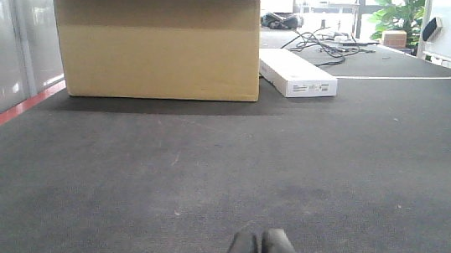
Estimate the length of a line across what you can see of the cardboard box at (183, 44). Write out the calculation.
Physical size ≈ 44.8 cm
Edge pixels: (60, 40), (258, 47)
Size in the image = √((258 - 60)² + (47 - 40)²) = 198 px
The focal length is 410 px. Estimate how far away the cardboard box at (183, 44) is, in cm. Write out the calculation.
Depth = focal length × physical size / size in the image = 410 × 44.8 / 198 = 92.8 cm
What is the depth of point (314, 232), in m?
0.471
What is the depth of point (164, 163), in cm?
64.6
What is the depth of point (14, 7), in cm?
97.2
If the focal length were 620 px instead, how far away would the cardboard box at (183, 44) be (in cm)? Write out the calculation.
Depth = focal length × physical size / size in the image = 620 × 44.8 / 198 = 140.3 cm
